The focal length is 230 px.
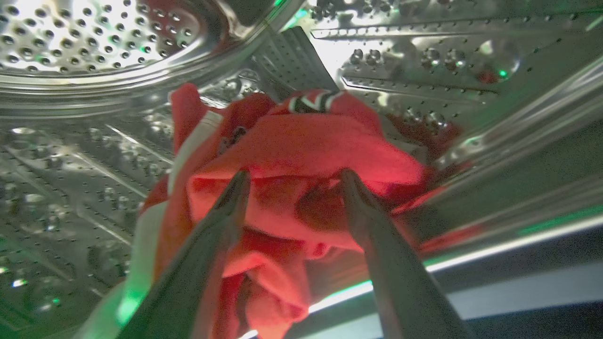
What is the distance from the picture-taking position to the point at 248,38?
305mm
